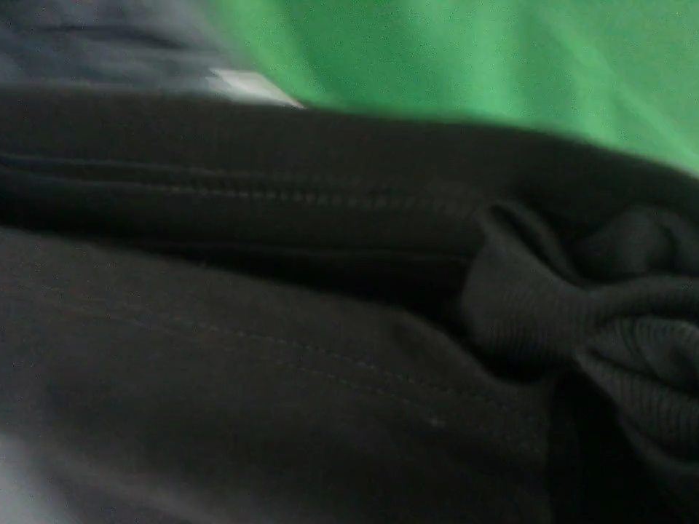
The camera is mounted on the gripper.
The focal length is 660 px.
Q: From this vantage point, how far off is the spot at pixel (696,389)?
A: About 10.0 cm
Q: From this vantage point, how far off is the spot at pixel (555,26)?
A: About 40.7 cm
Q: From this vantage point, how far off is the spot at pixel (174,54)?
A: About 33.2 cm
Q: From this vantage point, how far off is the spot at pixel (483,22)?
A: About 40.5 cm
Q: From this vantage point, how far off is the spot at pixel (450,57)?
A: About 42.2 cm
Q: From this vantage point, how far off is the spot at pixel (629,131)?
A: About 47.2 cm
